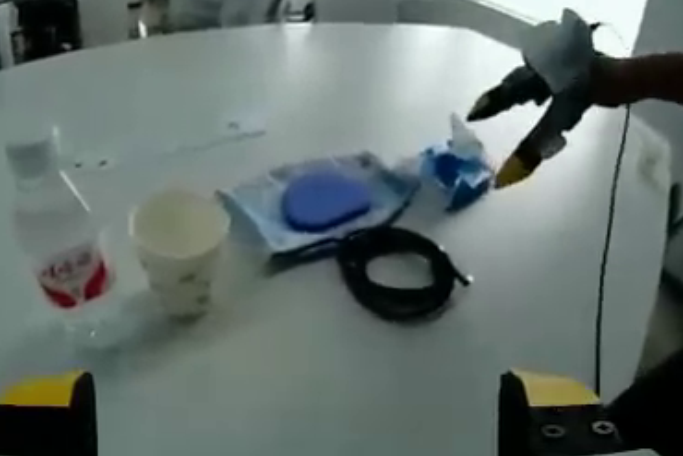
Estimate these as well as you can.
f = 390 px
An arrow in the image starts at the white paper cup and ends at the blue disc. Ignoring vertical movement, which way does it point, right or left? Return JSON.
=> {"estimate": "right"}
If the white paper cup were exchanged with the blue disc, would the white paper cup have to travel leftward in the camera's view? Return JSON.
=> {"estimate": "no"}
